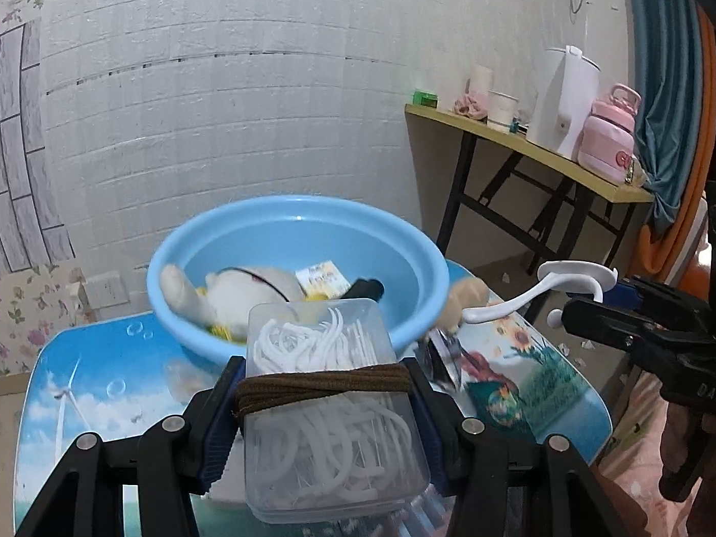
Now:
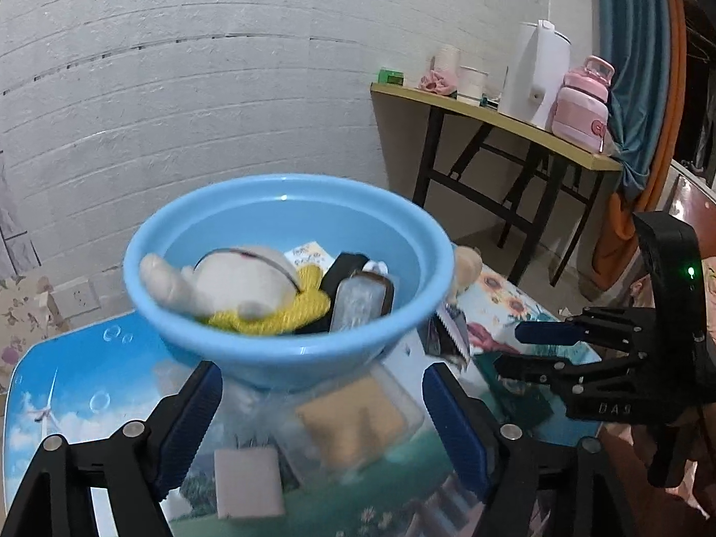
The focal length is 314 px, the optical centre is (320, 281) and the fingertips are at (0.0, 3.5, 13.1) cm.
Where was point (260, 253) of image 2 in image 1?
[264, 276]
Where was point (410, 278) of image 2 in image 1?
[409, 300]
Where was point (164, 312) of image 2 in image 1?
[176, 317]
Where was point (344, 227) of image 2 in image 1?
[356, 249]
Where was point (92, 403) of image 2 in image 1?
[109, 388]
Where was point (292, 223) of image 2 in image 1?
[307, 243]
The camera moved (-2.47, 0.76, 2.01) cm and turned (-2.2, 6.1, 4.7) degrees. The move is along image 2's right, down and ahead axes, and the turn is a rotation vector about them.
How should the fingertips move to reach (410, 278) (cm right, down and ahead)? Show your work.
Same point in image 1: (409, 300)
Lens distortion: small
Corrected for the turn = (409, 300) rotated by (2.2, -6.1, -4.7) degrees = (374, 282)
Shift in x = 374 - 410 = -36 px
Pixels from centre = 374 - 320 = 54 px
Depth = (focal length × move right - pixels from centre × move ahead) / shift = (314 × (-2.47) - 54 × 2.01) / (-36) = (-775.58 - 108.54) / (-36) = -884.12 / (-36) = 24.6 cm
Right of the camera ≈ 7.3 cm
Down from the camera ≈ -0.3 cm
Offset = (right, down, depth) - fingertips = (7.3, -0.3, 24.6) - (0.0, 3.5, 13.1) = (7.3, -3.8, 11.5) cm
Is that point where the fingertips would close? no
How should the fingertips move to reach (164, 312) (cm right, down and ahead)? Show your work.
Same point in image 1: (176, 317)
Lens distortion: noticeable, but triangulation still works here
Corrected for the turn = (176, 317) rotated by (2.2, -6.1, -4.7) degrees = (137, 320)
Shift in x = 137 - 164 = -27 px
Pixels from centre = 137 - 320 = -183 px
Depth = (focal length × move right - pixels from centre × move ahead) / shift = (314 × (-2.47) - (-183) × 2.01) / (-27) = (-775.58 - (-367.83)) / (-27) = -407.75 / (-27) = 15.1 cm
Right of the camera ≈ -8.3 cm
Down from the camera ≈ 1.6 cm
Offset = (right, down, depth) - fingertips = (-8.3, 1.6, 15.1) - (0.0, 3.5, 13.1) = (-8.3, -1.9, 2.0) cm
Is that point where the fingertips would close? no
